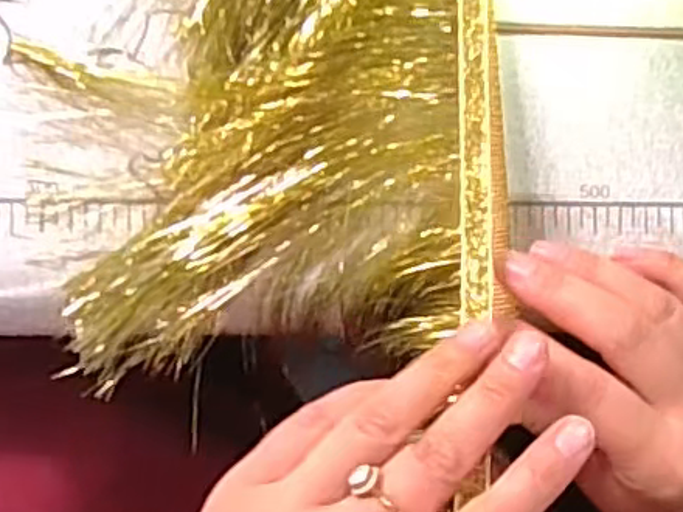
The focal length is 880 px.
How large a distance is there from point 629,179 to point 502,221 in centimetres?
5.9

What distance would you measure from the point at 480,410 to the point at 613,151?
130mm

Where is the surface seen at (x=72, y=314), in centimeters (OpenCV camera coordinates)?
(-9.3, 2.2, 34.6)

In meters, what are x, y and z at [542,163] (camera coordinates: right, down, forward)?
(0.077, -0.036, 0.334)

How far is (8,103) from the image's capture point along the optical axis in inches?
13.97

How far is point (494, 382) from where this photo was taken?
0.853ft

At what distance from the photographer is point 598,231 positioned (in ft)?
1.074

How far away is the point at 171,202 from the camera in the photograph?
34.5 centimetres

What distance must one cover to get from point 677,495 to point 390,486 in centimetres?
10.2

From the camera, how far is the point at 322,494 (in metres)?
0.253

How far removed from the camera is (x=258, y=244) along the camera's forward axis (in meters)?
0.339

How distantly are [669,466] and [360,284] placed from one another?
0.132 m

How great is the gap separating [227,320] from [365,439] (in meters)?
0.104

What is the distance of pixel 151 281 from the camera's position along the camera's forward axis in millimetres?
342

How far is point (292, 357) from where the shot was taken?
0.450 metres

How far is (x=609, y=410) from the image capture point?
27.2cm

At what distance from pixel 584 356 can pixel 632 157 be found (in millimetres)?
91

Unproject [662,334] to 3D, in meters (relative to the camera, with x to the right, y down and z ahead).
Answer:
(0.106, 0.026, 0.277)
